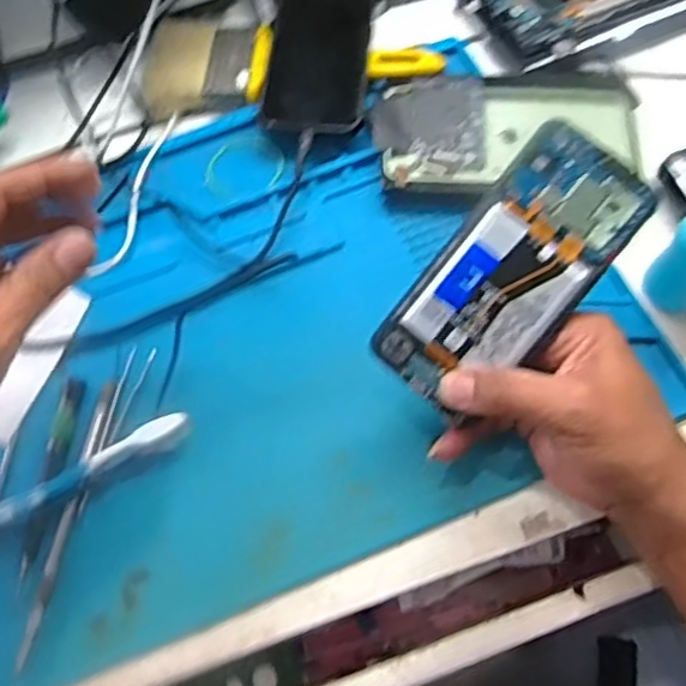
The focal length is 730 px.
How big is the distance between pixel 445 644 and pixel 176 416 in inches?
7.90

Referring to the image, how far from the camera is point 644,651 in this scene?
1.823ft

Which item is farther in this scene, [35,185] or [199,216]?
[199,216]

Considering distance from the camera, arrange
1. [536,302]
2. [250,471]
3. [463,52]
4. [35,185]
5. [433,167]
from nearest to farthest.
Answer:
[35,185] → [536,302] → [250,471] → [433,167] → [463,52]

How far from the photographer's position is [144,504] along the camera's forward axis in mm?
433

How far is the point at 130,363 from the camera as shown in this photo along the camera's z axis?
1.514 feet

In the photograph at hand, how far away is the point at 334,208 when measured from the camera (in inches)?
20.01

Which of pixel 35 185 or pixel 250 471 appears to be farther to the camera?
pixel 250 471

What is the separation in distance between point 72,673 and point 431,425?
24.2 cm

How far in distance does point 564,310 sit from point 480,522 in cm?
13.2

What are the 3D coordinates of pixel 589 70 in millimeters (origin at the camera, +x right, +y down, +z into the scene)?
(182, -207, 545)

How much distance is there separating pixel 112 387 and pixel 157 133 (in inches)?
7.77

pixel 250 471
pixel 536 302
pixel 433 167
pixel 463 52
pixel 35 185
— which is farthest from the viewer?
pixel 463 52

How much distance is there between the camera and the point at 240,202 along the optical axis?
509 mm

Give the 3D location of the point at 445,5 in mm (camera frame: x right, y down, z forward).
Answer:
(83, -279, 584)

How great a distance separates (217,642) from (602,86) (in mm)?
438

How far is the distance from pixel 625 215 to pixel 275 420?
0.754 feet

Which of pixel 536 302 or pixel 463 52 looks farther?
pixel 463 52

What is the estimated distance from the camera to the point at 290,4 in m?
0.528

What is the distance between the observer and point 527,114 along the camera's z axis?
513 mm

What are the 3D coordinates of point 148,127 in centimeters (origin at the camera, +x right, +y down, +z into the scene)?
(-14.8, -16.3, 52.8)

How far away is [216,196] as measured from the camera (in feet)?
1.684

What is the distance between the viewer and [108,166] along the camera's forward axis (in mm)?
514
